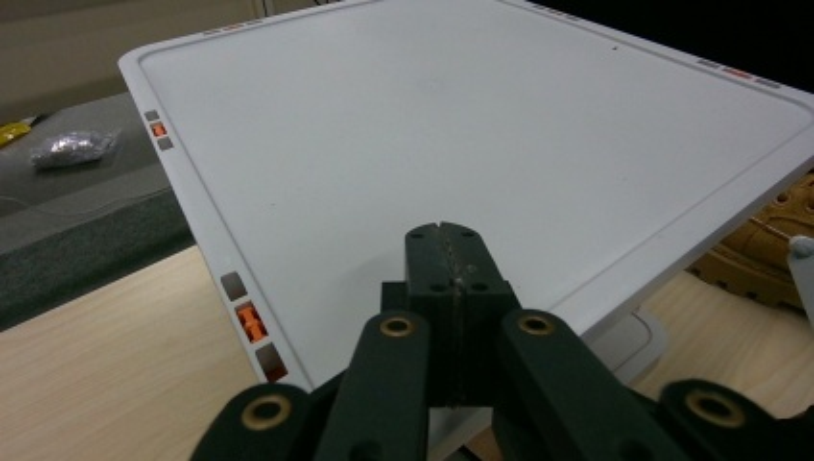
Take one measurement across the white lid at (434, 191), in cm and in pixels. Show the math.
Physical size ~ 20.6 cm
Edge pixels: (177, 199), (791, 180)
Size in the image = sqrt((791 - 177)**2 + (199 - 180)**2) = 614 px
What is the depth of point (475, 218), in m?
0.12
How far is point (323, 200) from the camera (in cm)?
14.1
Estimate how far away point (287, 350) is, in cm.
8.6
